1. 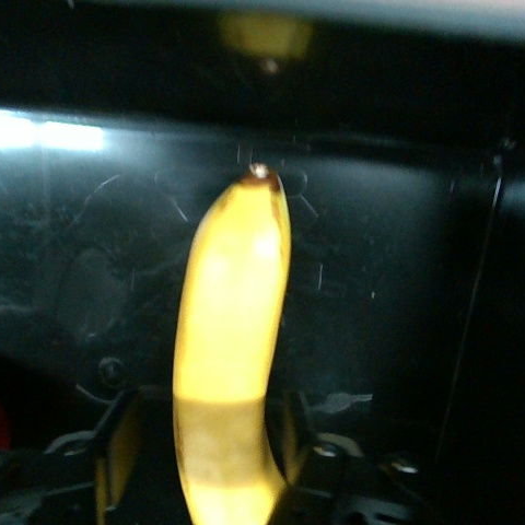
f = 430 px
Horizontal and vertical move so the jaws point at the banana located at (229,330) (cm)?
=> 0.8 to the right, 4.4 up
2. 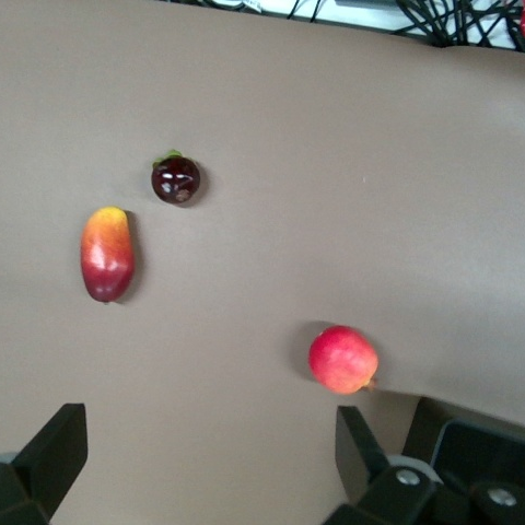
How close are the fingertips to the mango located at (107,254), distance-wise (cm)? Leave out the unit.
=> 39.4
